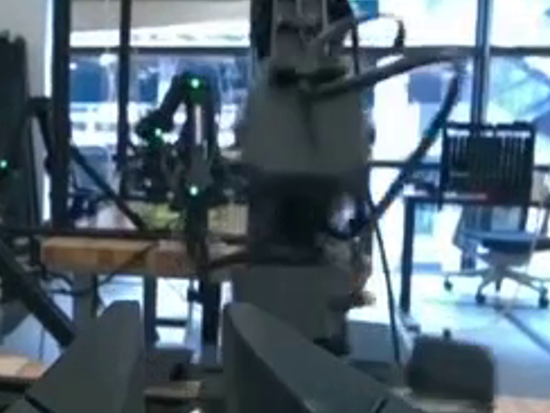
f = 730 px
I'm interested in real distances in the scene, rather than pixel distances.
The vector from pixel <438, 355> to pixel <476, 19> has a length of 4.47 metres.
The z-distance from the camera to pixel <488, 247> is 4.70 metres.
The camera sees pixel <506, 271> at a depth of 4.73 metres.
The camera sees pixel <476, 19> at a depth of 4.55 metres.
From where the picture was taken, pixel <258, 407> is about 0.09 metres away.
